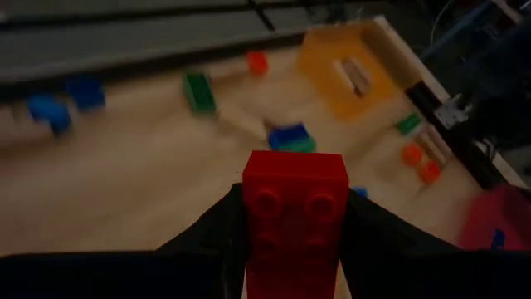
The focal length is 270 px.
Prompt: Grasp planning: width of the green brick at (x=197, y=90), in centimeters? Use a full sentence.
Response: The span of the green brick at (x=197, y=90) from edge to edge is 3.8 cm.

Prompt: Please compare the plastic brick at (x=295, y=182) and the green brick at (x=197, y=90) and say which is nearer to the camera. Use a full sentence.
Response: Of the plastic brick at (x=295, y=182) and the green brick at (x=197, y=90), nearest the camera position is the plastic brick.

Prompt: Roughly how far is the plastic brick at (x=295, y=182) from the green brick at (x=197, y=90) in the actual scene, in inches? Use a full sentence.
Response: The straight-line distance between the plastic brick at (x=295, y=182) and the green brick at (x=197, y=90) is 13.5 in.

